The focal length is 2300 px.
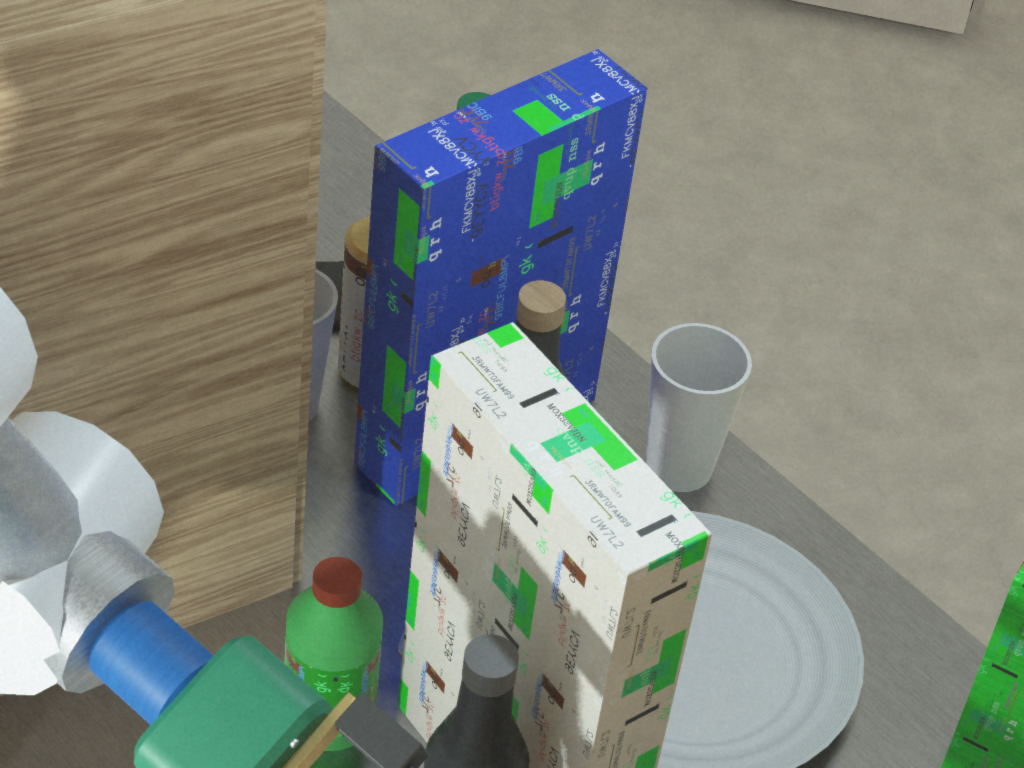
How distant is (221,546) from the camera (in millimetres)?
1496

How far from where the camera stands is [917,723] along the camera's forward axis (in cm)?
153.5

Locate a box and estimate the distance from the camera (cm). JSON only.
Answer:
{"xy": [490, 237], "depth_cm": 150.0}

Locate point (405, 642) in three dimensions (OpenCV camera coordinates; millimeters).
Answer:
(-68, 164, 1456)

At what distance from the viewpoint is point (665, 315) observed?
9.490 ft

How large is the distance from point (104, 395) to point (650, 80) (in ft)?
6.521

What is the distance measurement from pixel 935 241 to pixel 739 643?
5.175 feet

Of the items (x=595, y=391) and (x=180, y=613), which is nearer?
(x=180, y=613)

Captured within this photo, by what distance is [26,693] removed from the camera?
1.201 metres

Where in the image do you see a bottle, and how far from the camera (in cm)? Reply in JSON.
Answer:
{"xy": [335, 636], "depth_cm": 140.4}

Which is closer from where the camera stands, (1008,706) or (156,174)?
(156,174)

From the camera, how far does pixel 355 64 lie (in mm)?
3196

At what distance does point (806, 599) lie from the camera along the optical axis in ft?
5.198

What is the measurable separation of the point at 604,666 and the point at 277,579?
37.9 centimetres

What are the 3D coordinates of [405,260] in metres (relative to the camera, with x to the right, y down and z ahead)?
(-0.068, -0.079, 1.474)

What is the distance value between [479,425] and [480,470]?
3.2 cm

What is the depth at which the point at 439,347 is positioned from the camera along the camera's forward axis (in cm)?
153.9

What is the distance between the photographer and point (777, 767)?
4.840 feet

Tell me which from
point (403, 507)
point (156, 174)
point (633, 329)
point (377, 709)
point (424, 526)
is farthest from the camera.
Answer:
point (633, 329)
